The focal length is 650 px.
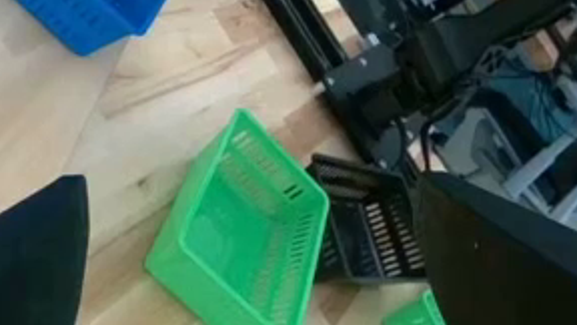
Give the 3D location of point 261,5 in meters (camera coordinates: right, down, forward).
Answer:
(-0.033, -0.184, 0.747)

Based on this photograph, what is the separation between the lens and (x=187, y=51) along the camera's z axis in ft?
1.956

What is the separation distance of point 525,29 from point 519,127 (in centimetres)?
173.5

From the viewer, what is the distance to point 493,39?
65.2 centimetres

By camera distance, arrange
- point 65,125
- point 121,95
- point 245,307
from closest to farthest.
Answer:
point 65,125, point 245,307, point 121,95

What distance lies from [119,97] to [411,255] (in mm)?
330

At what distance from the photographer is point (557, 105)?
219.7 cm

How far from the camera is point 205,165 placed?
0.495 m

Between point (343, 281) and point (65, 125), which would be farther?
point (343, 281)

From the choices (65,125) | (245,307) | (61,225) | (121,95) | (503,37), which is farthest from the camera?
(503,37)

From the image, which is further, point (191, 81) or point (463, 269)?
point (191, 81)

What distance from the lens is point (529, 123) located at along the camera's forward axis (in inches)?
89.19

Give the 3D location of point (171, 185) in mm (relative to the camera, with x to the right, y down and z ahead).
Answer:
(-93, 18, 504)

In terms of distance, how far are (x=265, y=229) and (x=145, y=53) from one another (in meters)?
0.184

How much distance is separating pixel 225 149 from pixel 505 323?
458mm

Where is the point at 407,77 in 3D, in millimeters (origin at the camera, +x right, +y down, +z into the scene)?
(128, -96, 735)

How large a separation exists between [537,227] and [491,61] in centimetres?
61.0

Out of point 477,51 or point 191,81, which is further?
point 477,51

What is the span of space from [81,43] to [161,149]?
0.418ft

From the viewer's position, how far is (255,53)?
2.268ft

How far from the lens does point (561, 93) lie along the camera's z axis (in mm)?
2178

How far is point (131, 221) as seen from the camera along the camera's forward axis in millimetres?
458

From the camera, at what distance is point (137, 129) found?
0.501 m
